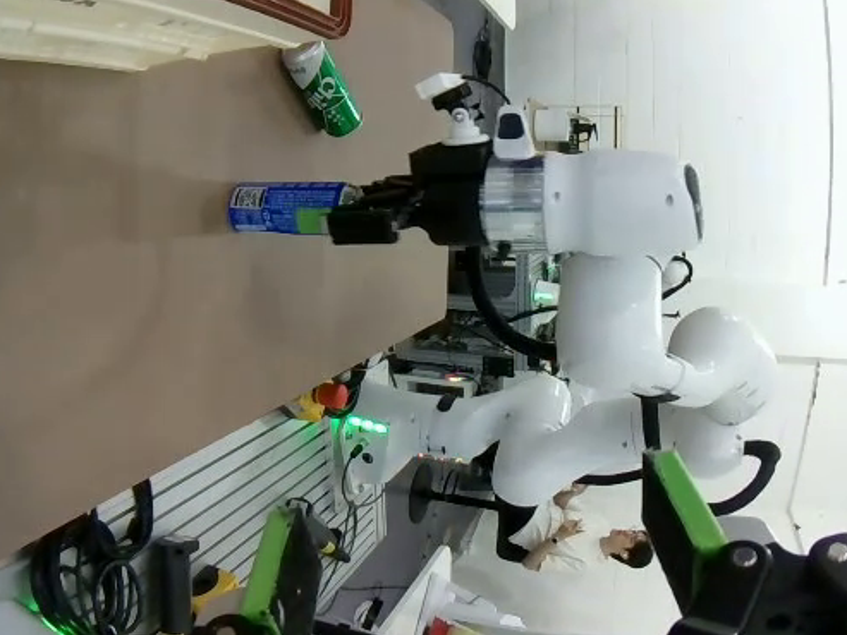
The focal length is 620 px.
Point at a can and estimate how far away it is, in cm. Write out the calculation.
Pixel: (335, 115)
Endpoints: (304, 99), (342, 79)
Size in pixels = √((342 - 304)² + (99 - 79)²) = 43 px
Actual size ≈ 5.0 cm
Distance = focal length × actual size / size in pixels = 620 × 5.0 / 43 = 72.1 cm
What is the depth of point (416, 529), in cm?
372.3
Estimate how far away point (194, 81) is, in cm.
52.6
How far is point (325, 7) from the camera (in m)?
0.38
